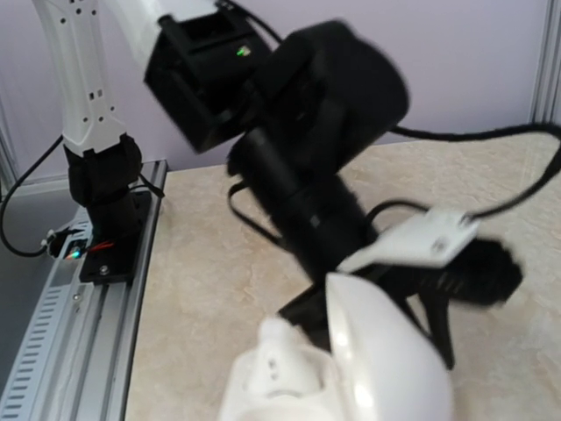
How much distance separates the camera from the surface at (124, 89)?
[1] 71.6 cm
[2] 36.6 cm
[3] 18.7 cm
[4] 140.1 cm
[1]
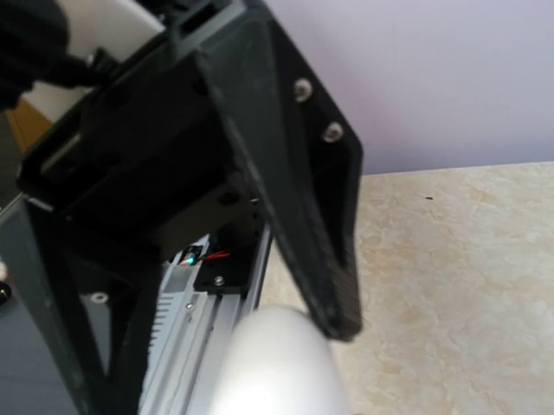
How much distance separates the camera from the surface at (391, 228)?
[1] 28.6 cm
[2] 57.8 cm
[2]
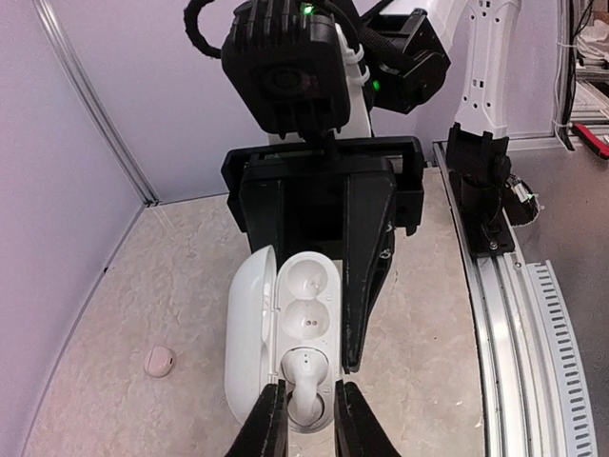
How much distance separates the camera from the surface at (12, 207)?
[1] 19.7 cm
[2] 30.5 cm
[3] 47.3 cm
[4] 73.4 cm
[3]
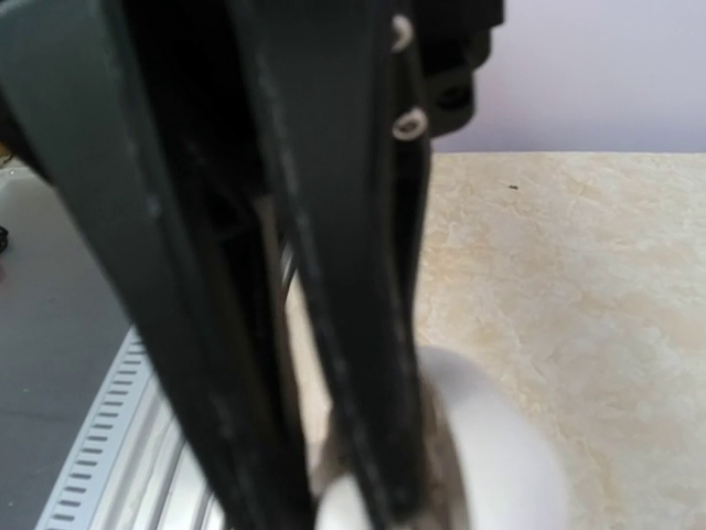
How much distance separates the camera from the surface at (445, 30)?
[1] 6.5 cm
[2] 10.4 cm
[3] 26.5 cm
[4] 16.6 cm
[2]
